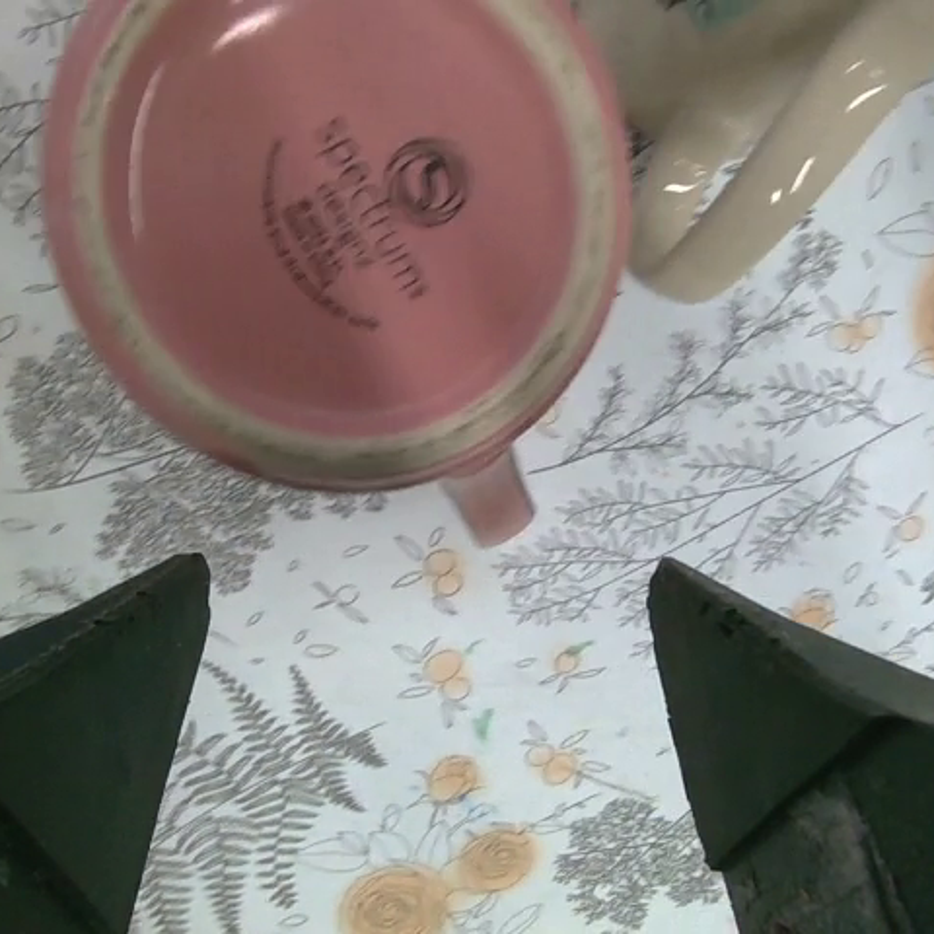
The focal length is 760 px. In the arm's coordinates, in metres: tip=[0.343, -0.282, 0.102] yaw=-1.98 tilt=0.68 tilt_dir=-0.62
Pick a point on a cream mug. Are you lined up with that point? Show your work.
Cream mug: pixel (794, 78)
Going straight down, the gripper lands at: (378, 478)
Error right in the image ≈ 0.080 m
Error up in the image ≈ 0.098 m
Image right, in the arm's axes = (cos(yaw), sin(yaw)) = (cos(-1.98), sin(-1.98)) = (-0.398, -0.917)
Image up, in the arm's axes = (-sin(yaw), cos(yaw)) = (0.917, -0.398)
Move = error right × image right + error up × image up = 0.080 × (-0.398, -0.917) + 0.098 × (0.917, -0.398) = (0.058, -0.112) m
Goal = tip + move = (0.343, -0.282) + (0.058, -0.112) = (0.401, -0.394) m
Distance to move = √(0.058² + (-0.112)²) = 0.126 m
Lined up (within 0.02 m)? 0.126 ≥ 0.02, so no
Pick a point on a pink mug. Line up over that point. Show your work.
Pink mug: pixel (337, 218)
Going straight down, the gripper lands at: (378, 478)
Error right in the image ≈ -0.016 m
Error up in the image ≈ 0.063 m
Image right, in the arm's axes = (cos(yaw), sin(yaw)) = (cos(-1.98), sin(-1.98)) = (-0.398, -0.917)
Image up, in the arm's axes = (-sin(yaw), cos(yaw)) = (0.917, -0.398)
Move = error right × image right + error up × image up = -0.016 × (-0.398, -0.917) + 0.063 × (0.917, -0.398) = (0.064, -0.010) m
Goal = tip + move = (0.343, -0.282) + (0.064, -0.010) = (0.407, -0.292) m
Distance to move = √(0.064² + (-0.010)²) = 0.065 m
Already lined up (within 0.02 m)? 0.065 ≥ 0.02, so no
